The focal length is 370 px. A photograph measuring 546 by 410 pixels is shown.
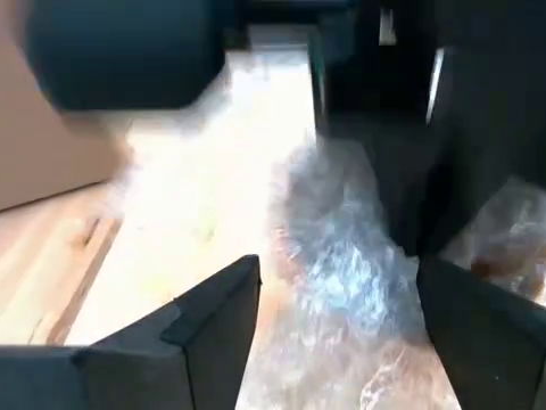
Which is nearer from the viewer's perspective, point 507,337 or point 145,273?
point 507,337

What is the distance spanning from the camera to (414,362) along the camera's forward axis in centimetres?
15.5

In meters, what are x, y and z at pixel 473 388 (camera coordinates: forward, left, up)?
(0.074, -0.043, -0.040)

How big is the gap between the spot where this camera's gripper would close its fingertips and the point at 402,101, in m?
0.05

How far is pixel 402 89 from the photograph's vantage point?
0.308 feet

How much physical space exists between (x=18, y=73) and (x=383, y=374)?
24.3cm

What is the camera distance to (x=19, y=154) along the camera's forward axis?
241 millimetres

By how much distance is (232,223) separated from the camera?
0.22 m

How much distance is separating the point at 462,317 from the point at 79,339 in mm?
180

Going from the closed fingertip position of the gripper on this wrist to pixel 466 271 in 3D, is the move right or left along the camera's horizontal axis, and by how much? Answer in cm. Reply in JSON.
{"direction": "right", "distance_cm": 2.8}

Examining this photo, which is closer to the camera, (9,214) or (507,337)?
(507,337)

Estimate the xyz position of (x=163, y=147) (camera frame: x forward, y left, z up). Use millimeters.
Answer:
(264, 75, 40)

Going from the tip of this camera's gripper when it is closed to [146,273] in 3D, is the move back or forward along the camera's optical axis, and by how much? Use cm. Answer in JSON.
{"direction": "forward", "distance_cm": 9.8}

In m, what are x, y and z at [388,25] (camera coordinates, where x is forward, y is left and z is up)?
(0.079, -0.026, 0.040)

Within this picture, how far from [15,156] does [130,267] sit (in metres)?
0.11

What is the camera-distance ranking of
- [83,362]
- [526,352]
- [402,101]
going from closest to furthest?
1. [83,362]
2. [526,352]
3. [402,101]

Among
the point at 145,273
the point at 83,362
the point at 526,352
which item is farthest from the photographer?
the point at 145,273

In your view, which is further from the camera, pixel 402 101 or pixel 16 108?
pixel 16 108

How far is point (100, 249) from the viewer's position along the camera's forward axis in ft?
0.71

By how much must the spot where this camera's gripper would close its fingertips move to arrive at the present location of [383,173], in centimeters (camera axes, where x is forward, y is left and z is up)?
(1.5, -1.7, 3.1)

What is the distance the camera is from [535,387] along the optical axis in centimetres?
5.6

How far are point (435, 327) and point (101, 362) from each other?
0.08 metres

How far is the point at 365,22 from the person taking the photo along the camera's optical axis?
79 mm

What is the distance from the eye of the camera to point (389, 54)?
8.5 centimetres

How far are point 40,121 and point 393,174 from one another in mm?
216

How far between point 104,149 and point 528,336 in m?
0.26

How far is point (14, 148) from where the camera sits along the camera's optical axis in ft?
0.78
